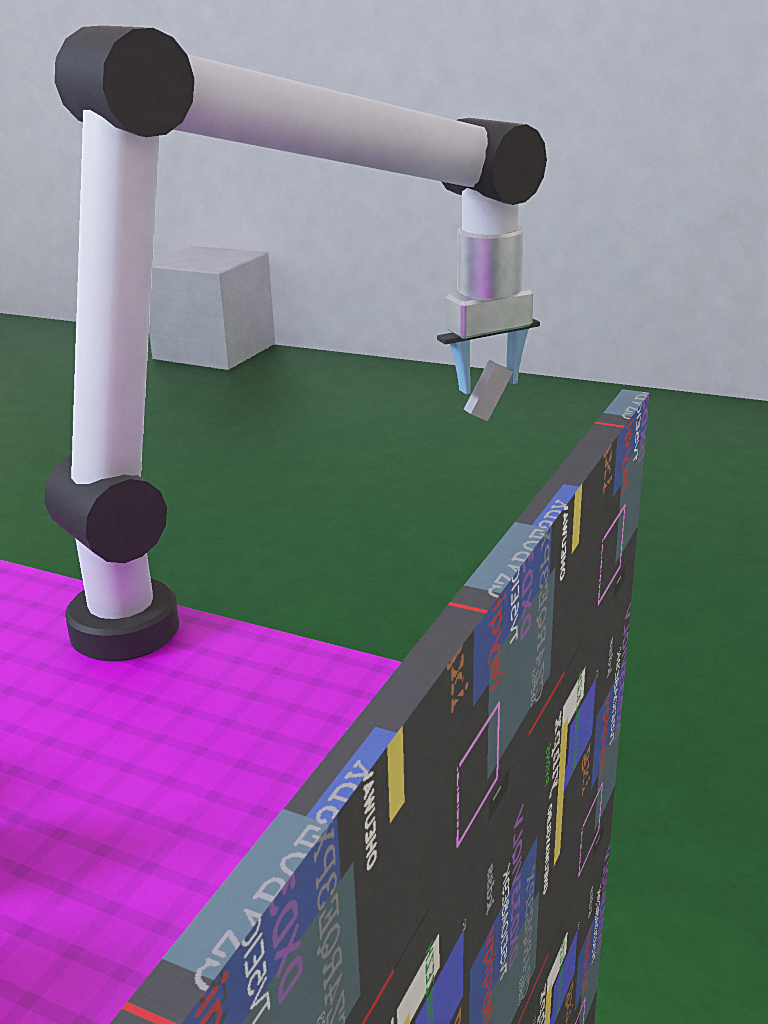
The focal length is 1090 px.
Of the two, the block near x=488, y=390 and the surface at x=462, y=418, the farther is the surface at x=462, y=418.
Of the two, the surface at x=166, y=153 and the surface at x=120, y=331, the farther is the surface at x=166, y=153.
Of the two, the surface at x=304, y=744 and the surface at x=3, y=53, the farther is the surface at x=3, y=53.
The camera sees the surface at x=418, y=117 at a depth of 1.040 metres.
Straight-line distance, the surface at x=120, y=331 to the block near x=488, y=390: 0.484 metres.
The camera sees the surface at x=101, y=638 at a depth of 0.990 metres.
In the real scene, the surface at x=101, y=638 and the surface at x=462, y=418 are separated by 2.331 metres, point to point.
